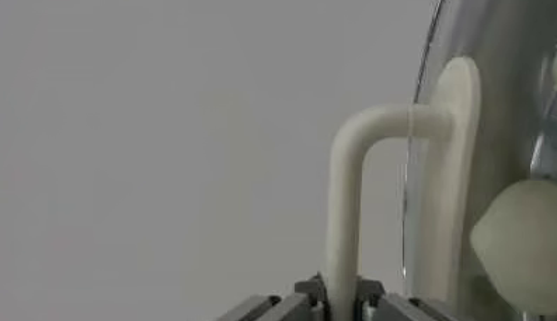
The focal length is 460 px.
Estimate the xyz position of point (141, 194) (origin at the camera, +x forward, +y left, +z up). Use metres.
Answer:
(0.481, 0.138, -0.034)

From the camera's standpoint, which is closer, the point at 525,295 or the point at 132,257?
the point at 525,295

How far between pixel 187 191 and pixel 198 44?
14.7 cm

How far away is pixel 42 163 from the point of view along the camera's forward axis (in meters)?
0.48

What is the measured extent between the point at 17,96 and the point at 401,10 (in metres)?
0.39

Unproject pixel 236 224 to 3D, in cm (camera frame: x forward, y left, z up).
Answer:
(49.0, 4.3, -6.8)

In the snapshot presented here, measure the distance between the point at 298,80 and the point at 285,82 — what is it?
13mm

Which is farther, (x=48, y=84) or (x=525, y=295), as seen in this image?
(x=48, y=84)

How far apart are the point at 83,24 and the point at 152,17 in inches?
2.61

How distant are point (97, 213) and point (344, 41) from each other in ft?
0.99

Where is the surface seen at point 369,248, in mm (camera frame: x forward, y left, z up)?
(507, -102, -99)

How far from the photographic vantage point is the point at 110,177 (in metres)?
0.48

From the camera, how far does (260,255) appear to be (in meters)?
0.50

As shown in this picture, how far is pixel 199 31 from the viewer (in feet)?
1.50

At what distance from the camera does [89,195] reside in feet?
1.58

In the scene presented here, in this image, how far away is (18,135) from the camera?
47.8cm

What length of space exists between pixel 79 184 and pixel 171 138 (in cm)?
10.5

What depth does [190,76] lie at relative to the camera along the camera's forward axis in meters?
0.46

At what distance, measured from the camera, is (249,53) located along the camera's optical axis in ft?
1.50

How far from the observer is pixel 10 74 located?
0.47 m
